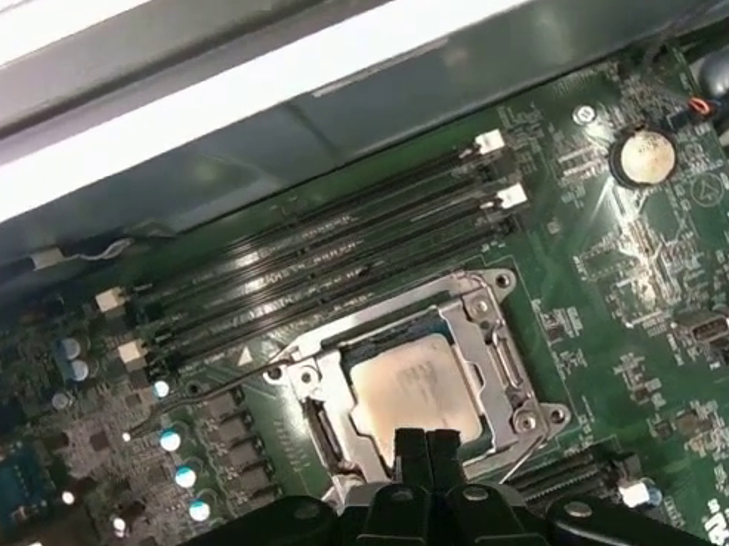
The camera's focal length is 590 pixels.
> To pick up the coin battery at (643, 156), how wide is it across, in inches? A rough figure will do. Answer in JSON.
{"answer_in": 1}
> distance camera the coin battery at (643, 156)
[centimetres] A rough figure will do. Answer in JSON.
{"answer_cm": 22}
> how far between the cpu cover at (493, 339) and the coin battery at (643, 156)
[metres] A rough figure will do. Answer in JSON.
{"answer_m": 0.09}
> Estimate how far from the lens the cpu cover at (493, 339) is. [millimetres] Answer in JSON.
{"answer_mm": 218}
